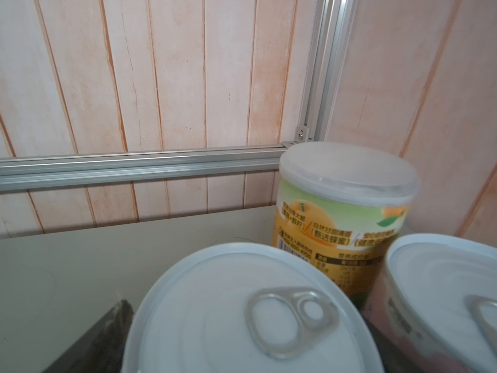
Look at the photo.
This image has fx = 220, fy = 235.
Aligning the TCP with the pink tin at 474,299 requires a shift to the right.
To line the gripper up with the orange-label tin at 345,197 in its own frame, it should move 0.056 m to the right and 0.036 m up.
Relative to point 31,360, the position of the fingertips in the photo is higher.
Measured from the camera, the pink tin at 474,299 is 0.083 m away.
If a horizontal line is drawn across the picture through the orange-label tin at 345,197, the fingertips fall below it.
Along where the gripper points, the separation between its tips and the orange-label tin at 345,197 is 0.028 m.
